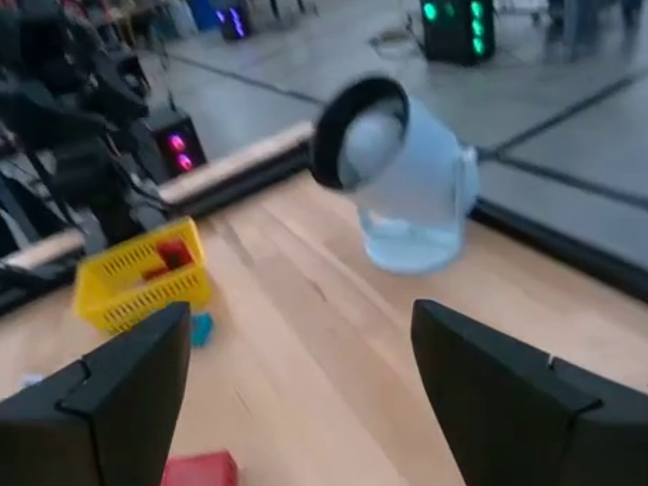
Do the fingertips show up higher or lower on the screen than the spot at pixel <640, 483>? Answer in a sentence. In the photo, the fingertips appear higher than the spot at pixel <640, 483>.
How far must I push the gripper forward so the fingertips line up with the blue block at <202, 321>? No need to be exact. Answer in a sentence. The approach depth from the fingertips to the blue block at <202, 321> is about 0.33 meters.
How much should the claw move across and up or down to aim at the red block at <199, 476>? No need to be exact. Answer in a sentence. Depth aside, aligning with the red block at <199, 476> needs a move of 0.06 meters to the left and 0.21 meters down.
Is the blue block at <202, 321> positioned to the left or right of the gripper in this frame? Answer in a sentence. To grasp the blue block at <202, 321>, the jaws have to slide left.
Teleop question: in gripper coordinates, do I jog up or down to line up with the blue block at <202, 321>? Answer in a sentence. In the gripper's own frame, pointing straight at the blue block at <202, 321> requires the gripper to move down.
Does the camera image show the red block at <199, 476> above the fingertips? No.
